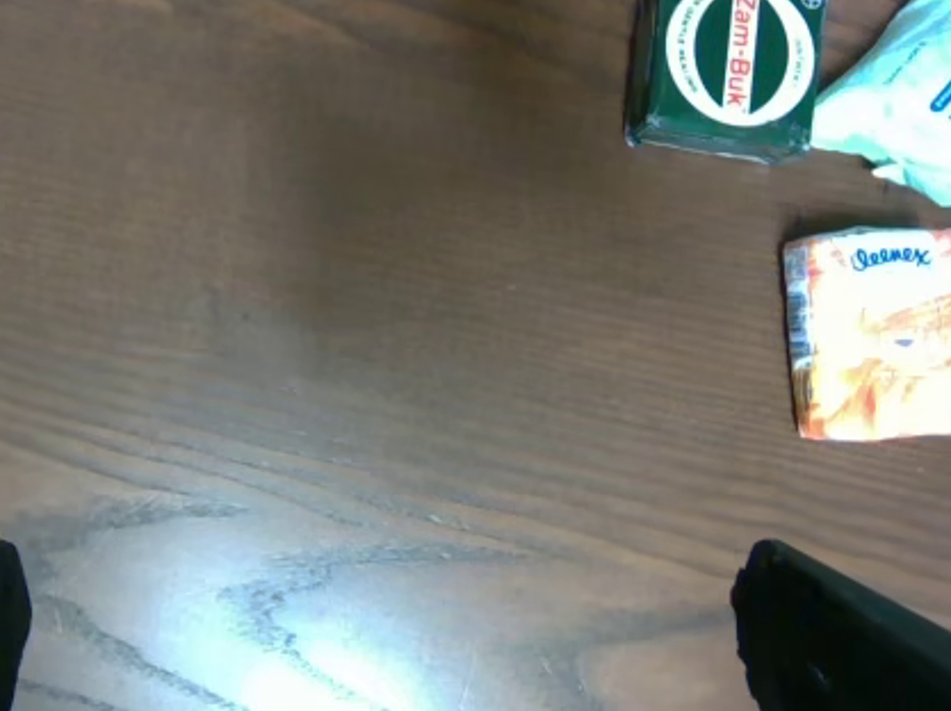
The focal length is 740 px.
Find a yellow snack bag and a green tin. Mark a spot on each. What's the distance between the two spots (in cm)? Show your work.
Yellow snack bag: pixel (874, 279), depth: about 25.7 cm
Green tin: pixel (726, 44), depth: about 26.5 cm
Gap in the image plane: about 9.8 cm
Depth gap = 26.5 - 25.7 = 0.8 cm
Distance = sqrt(gap in the image plane^2 + depth gap^2) = sqrt(9.8^2 + 0.8^2) = 9.8 cm
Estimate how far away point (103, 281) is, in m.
0.280
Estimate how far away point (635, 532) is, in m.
0.278
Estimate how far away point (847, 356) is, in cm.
25.6
